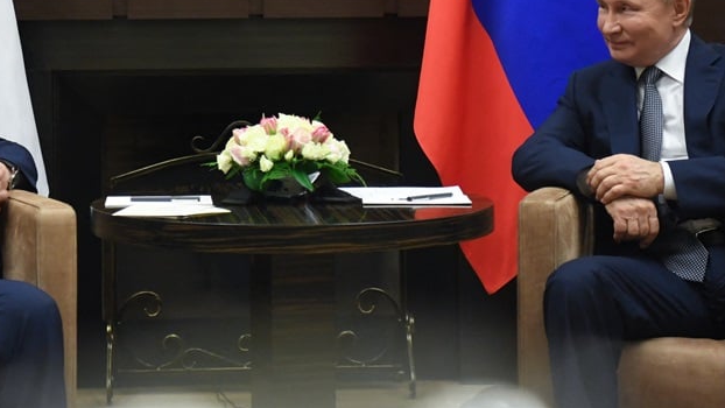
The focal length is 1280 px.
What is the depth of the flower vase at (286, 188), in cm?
304.3
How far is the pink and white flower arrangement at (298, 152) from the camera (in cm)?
297.3
